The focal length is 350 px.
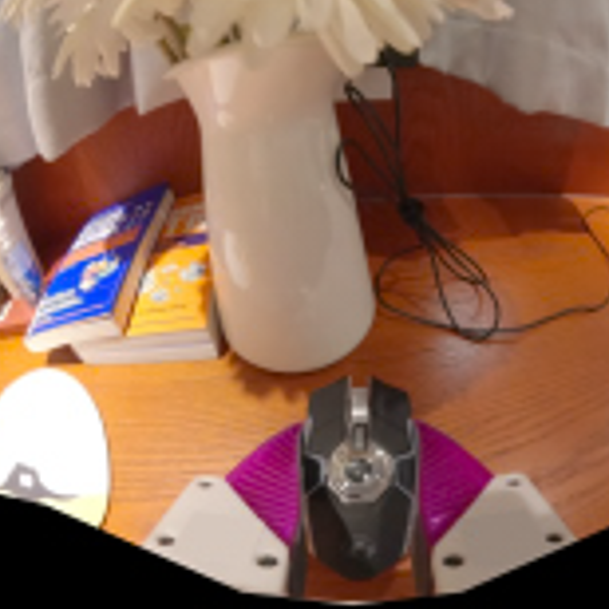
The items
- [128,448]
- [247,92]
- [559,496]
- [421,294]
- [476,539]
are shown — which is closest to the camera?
[476,539]

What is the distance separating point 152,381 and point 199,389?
48 millimetres

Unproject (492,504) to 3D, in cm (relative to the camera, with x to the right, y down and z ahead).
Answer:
(5.3, 6.0, 7.8)

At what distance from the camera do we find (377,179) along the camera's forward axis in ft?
1.318

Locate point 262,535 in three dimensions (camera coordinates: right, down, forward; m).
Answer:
(-0.013, 0.062, 0.077)

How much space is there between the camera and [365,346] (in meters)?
0.273

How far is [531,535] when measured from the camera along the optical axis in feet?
0.194

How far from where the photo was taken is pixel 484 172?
0.389 m

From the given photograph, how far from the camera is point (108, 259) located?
0.299 meters

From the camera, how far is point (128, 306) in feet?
0.892

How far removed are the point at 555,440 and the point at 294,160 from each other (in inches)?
10.12

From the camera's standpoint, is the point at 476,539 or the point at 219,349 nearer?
the point at 476,539

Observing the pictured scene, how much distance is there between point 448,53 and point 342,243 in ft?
0.793

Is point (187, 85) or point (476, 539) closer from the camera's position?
point (476, 539)

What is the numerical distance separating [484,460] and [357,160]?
343 mm

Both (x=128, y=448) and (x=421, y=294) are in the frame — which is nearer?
(x=128, y=448)

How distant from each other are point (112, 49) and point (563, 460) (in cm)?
36.5

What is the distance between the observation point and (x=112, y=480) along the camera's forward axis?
0.209m

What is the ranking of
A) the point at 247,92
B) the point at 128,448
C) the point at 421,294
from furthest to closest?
the point at 421,294, the point at 128,448, the point at 247,92

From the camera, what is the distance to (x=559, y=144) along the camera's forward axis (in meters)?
0.350

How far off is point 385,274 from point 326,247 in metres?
0.137

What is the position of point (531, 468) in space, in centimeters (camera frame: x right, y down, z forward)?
(15.1, 11.7, 18.0)

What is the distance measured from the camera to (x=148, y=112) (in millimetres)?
319
